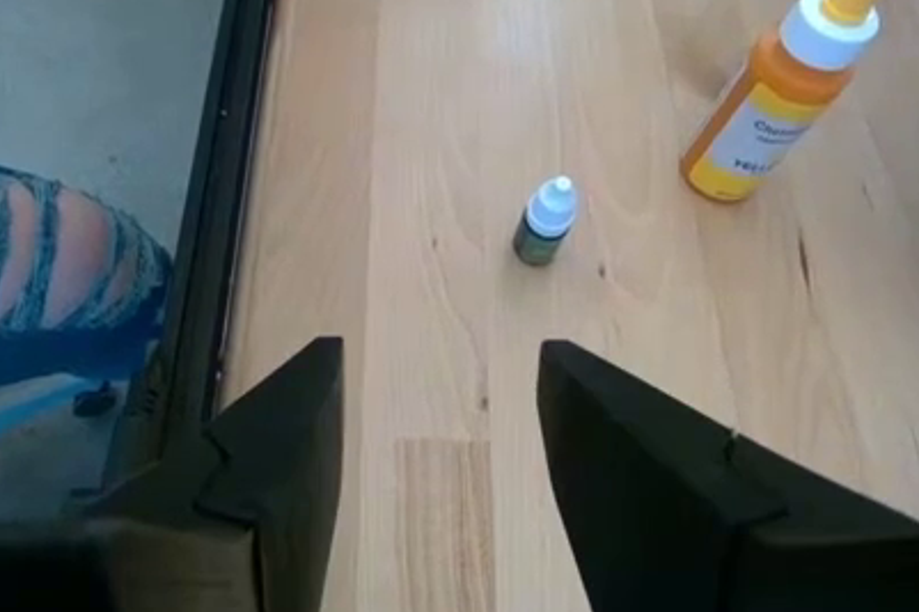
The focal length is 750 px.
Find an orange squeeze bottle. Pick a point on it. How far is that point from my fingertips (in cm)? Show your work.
Where the fingertips would meet: pixel (452, 374), depth ≈ 10.9 cm
Orange squeeze bottle: pixel (782, 85), depth ≈ 26.7 cm
Ahead = object depth - fingertip depth = 26.7 - 10.9 = 15.8 cm
Right of the fingertips ≈ 13.5 cm
Down from the fingertips ≈ -7.7 cm
Total distance = √(ahead² + right² + down²) = √(15.8² + 13.5² + (-7.7)²) = 22.2 cm
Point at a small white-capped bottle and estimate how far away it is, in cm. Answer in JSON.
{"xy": [542, 221], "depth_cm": 28.2}
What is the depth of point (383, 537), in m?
0.255
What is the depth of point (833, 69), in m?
0.256
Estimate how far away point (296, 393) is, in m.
0.085
